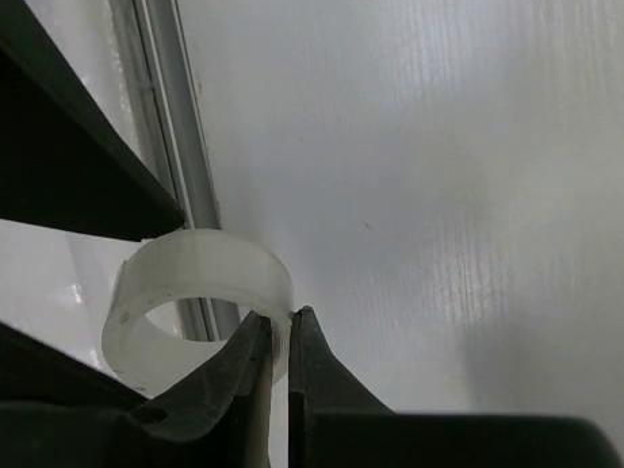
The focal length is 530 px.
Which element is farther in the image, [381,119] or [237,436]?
[381,119]

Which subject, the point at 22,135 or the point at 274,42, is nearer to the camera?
the point at 22,135

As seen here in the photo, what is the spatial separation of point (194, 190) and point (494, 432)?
0.331 metres

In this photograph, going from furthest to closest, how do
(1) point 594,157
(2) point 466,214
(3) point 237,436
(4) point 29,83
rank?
1. (2) point 466,214
2. (1) point 594,157
3. (4) point 29,83
4. (3) point 237,436

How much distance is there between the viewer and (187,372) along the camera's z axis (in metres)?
0.150

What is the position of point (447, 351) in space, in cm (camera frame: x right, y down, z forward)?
(6.6, 5.7, 25.7)

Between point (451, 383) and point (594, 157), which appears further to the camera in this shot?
point (451, 383)

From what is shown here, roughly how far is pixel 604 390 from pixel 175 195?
0.899 ft

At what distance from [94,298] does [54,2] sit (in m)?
0.237

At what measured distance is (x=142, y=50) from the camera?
353 millimetres

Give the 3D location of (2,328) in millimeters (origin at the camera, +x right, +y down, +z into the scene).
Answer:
(-47, 14, 79)

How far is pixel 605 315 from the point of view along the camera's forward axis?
0.686 feet

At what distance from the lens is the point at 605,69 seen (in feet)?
0.629

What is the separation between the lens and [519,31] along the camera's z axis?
0.678ft

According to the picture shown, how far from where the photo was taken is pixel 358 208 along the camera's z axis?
0.271 metres

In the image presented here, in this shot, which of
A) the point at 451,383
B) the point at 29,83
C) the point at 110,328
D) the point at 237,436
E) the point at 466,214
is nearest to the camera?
the point at 237,436

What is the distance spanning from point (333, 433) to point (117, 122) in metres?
0.374

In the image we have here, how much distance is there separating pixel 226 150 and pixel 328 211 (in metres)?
0.080

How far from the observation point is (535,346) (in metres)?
0.230

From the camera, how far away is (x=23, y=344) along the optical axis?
80 mm

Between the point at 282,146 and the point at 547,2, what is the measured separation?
0.145 meters

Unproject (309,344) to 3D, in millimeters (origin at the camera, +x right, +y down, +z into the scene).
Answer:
(-1, 23, 110)

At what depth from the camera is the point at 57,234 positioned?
47.7 cm
